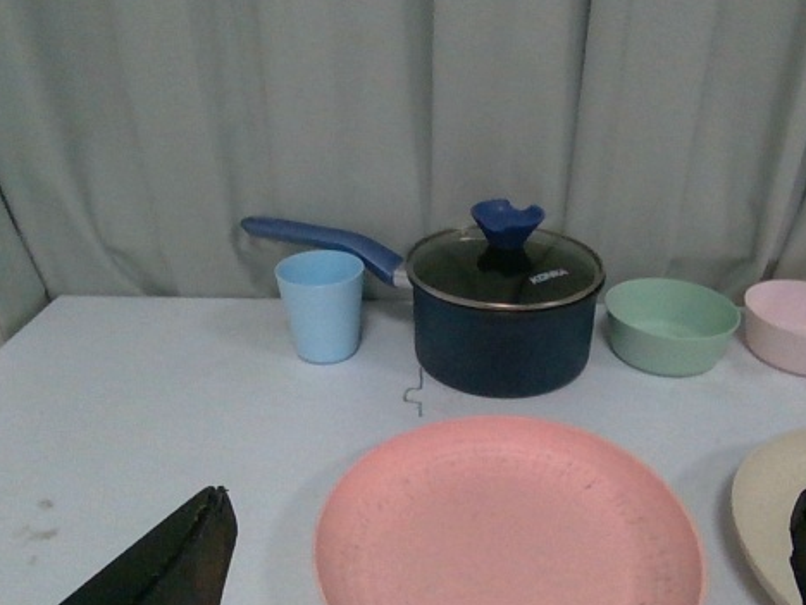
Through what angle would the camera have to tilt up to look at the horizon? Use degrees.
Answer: 28
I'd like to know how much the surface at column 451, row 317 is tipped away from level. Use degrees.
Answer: 84
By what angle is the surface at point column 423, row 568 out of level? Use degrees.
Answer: 3
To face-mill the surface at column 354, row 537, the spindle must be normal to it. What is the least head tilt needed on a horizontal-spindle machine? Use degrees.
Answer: 63
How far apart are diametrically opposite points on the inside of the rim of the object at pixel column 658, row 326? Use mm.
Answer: 102
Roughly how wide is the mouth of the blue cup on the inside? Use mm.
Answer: 66
